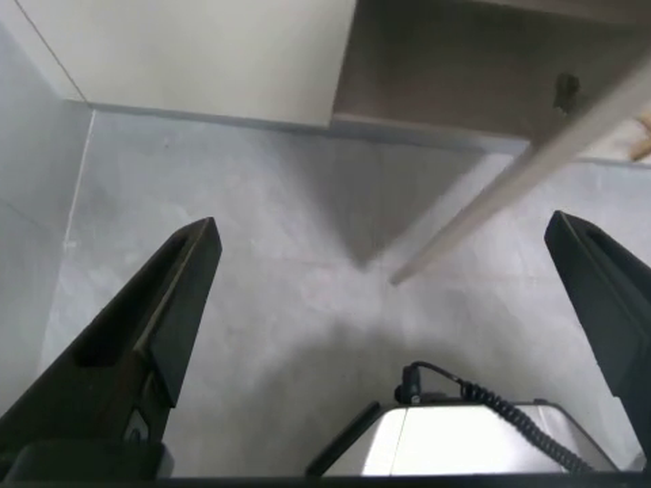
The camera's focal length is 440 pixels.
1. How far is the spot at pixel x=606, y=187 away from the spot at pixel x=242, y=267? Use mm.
about 801 millimeters
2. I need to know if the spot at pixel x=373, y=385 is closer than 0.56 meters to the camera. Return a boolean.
false
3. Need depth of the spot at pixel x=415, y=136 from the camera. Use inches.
about 34.4 inches
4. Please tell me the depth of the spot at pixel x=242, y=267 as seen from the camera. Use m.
about 0.797 meters
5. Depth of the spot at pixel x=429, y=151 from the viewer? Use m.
about 0.903 meters
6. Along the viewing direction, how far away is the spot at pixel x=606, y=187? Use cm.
about 92.8 centimeters
